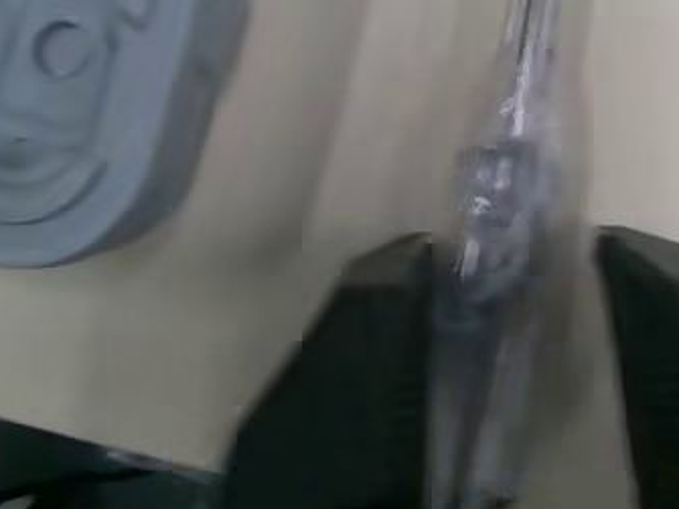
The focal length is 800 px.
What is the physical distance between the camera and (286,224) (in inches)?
4.17

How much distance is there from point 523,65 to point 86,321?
66mm

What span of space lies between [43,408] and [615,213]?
0.079 meters

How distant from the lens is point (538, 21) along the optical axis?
9.9 cm

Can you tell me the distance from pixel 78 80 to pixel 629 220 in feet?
0.235

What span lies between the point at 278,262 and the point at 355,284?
0.088 feet

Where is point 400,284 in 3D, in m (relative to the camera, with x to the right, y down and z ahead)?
(0.006, 0.003, 0.080)

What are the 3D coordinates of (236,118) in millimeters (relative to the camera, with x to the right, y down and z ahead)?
(-14, -18, 106)

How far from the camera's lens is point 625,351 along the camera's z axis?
0.285ft

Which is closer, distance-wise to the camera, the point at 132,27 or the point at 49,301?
the point at 132,27

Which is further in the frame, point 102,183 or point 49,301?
point 49,301

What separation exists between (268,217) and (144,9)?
30 millimetres

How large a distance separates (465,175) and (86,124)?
0.047m

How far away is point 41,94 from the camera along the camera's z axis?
0.337 ft

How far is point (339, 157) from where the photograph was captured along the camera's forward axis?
0.343ft

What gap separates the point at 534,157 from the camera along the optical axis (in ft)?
0.315

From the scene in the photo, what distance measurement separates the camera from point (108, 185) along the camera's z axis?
0.298 ft

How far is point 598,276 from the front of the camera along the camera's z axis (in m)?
0.100

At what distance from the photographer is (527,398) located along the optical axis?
0.097m

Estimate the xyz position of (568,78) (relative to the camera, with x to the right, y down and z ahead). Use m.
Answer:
(0.030, -0.023, 0.100)
